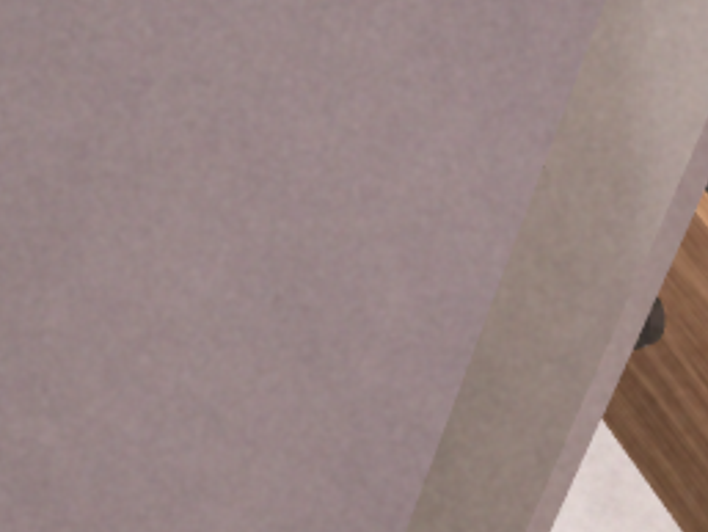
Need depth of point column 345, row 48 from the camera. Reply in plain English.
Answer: Around 542 mm.
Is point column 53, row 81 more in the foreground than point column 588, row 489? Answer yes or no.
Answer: yes
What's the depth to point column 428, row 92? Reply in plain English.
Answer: I'd estimate 547 mm.
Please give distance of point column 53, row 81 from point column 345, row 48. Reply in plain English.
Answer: approx 85 mm
